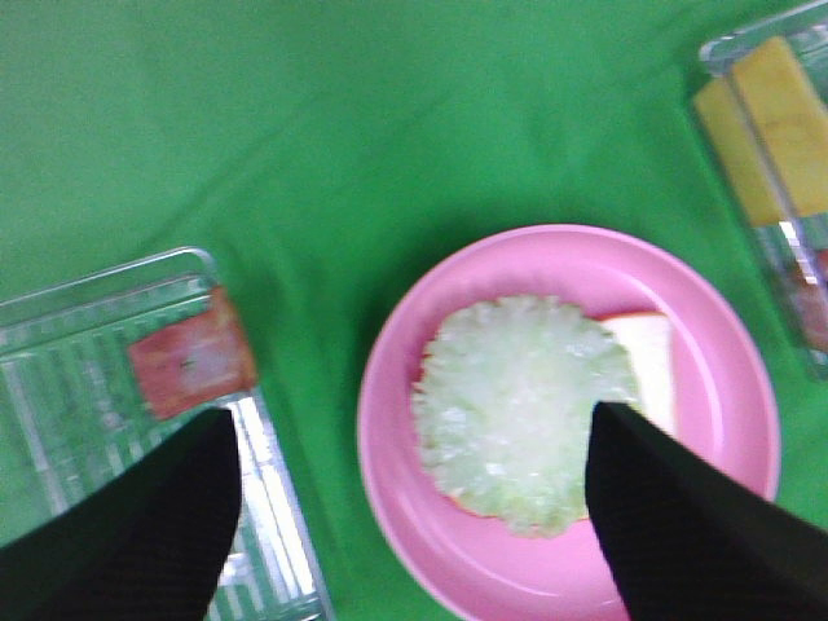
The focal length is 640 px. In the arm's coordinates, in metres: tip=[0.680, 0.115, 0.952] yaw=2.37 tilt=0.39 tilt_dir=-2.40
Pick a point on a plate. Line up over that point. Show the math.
Plate: pixel (484, 572)
Where the gripper would land: (393, 358)
Offset right in the picture ~ 0.046 m
Offset up in the picture ~ -0.102 m
Picture right, in the arm's axes = (cos(yaw), sin(yaw)) = (cos(2.37), sin(2.37)) = (-0.717, 0.697)
Picture up, in the arm's axes = (-sin(yaw), cos(yaw)) = (-0.697, -0.717)
Move = offset right * picture right + offset up * picture up = 0.046 * (-0.717, 0.697) + (-0.102) * (-0.697, -0.717) = (0.038, 0.105) m
New position = tip + move = (0.680, 0.115) + (0.038, 0.105) = (0.718, 0.220) m
Length of the move = sqrt(0.038**2 + 0.105**2) = 0.112 m
Lined up before moving (within 0.02 m)? 0.112 >= 0.02, so no
